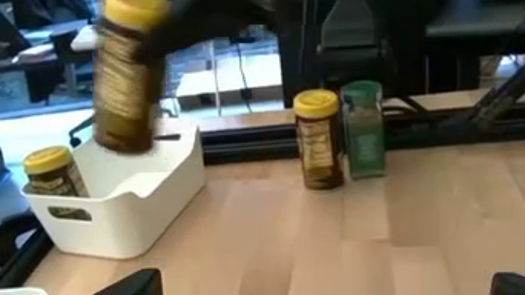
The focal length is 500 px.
The longest side of the green-lidded jar near (361, 94) is approximately 10.9 centimetres.
The breadth of the green-lidded jar near (361, 94) is about 4.1 centimetres.
The real-world distance between the green-lidded jar near (361, 94) and the yellow lid near (316, 102) is approximately 5.3 centimetres.
Measured from the camera, the yellow-lidded spice jar near (129, 80) is 34.4 centimetres away.
